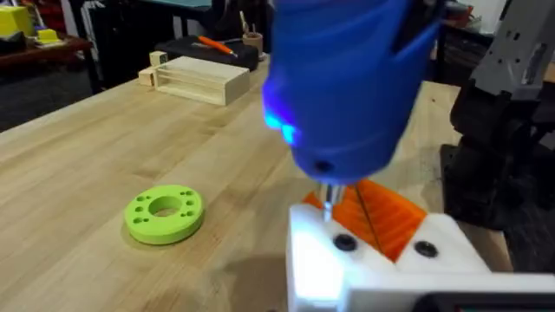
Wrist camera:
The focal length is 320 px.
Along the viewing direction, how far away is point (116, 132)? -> Roughly 21.9 inches
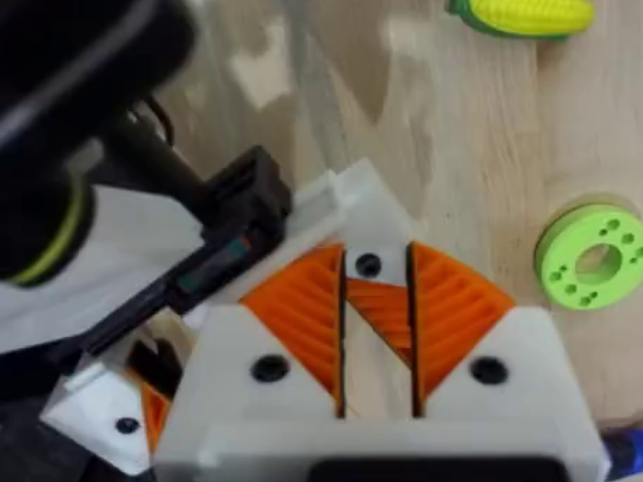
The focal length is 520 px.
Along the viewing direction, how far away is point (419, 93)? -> Roughly 13.6 inches
